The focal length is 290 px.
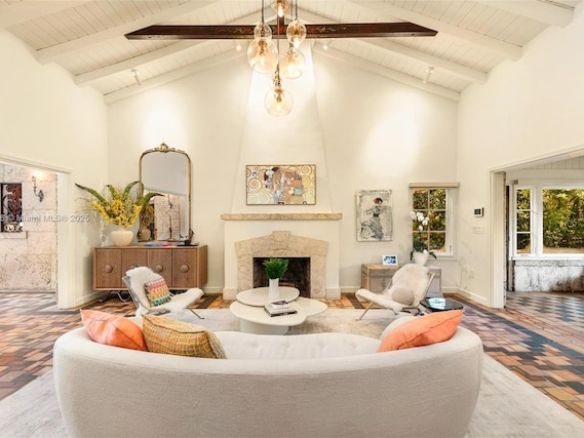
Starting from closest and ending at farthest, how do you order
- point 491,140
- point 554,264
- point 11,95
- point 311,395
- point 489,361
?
point 311,395 → point 489,361 → point 11,95 → point 491,140 → point 554,264

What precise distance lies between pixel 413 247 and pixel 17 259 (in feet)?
23.5

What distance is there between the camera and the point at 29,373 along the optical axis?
2408 millimetres

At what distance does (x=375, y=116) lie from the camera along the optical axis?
5266 mm

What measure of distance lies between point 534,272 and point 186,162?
6.55 meters

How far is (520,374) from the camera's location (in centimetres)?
245

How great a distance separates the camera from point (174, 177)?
515cm

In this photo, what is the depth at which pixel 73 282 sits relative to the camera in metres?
4.33

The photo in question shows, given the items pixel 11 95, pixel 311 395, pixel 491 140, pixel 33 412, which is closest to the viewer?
pixel 311 395

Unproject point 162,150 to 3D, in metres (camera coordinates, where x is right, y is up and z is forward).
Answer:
(-2.30, 1.22, 5.13)

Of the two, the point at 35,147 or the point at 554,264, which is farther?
the point at 554,264

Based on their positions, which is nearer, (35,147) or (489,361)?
(489,361)

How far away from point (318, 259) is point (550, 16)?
13.1 feet

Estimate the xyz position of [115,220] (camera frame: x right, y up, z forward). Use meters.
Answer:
(-2.89, -0.02, 4.71)

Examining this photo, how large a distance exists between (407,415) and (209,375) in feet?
2.74

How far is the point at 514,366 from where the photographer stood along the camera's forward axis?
258 centimetres

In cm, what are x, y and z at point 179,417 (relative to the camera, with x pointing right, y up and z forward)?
(-45, -80, 116)

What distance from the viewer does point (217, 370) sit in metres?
1.16

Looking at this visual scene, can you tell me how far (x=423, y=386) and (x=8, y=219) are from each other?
7.06 meters

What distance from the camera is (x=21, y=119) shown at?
11.3 ft

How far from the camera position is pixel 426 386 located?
1.26 m

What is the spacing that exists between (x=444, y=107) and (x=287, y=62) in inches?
160
